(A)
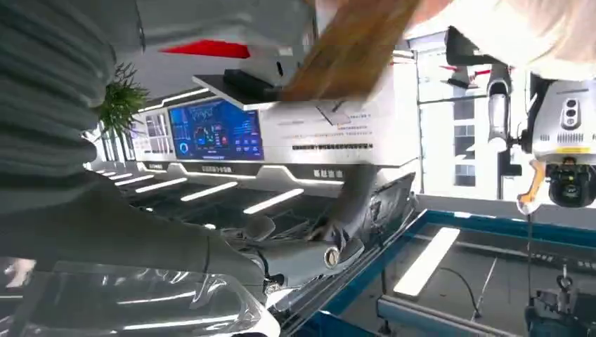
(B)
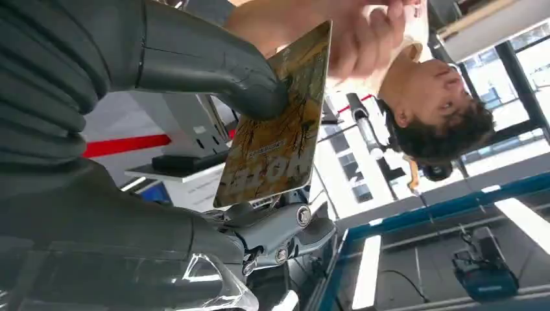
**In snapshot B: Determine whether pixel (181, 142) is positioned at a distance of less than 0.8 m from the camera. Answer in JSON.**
{"value": false}

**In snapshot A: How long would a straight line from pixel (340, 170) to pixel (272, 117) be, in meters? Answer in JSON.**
{"value_m": 1.89}

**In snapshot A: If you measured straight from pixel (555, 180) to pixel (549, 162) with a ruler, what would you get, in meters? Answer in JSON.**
{"value_m": 0.20}

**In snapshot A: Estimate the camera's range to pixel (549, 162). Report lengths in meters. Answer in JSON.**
{"value_m": 1.40}

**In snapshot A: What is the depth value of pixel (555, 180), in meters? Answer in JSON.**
{"value_m": 1.52}

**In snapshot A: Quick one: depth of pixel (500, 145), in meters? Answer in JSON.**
{"value_m": 1.56}

